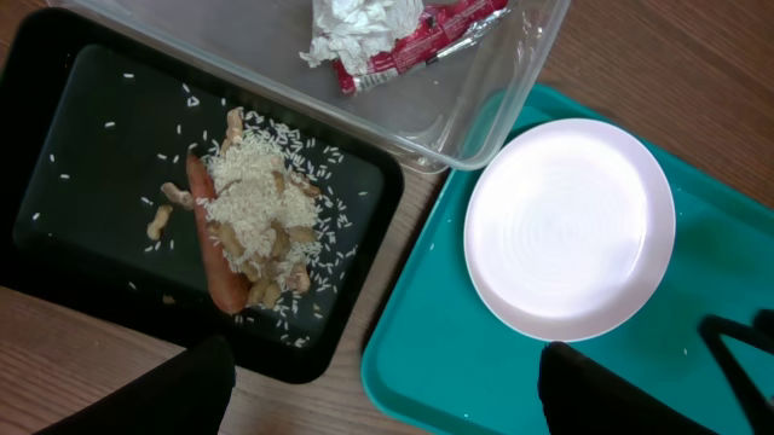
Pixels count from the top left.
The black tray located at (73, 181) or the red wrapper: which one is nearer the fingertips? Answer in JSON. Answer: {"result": "red wrapper"}
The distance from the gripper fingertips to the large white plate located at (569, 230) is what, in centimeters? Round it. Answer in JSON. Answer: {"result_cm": 29}
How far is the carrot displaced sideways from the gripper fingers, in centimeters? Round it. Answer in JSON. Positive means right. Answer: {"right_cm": -13}
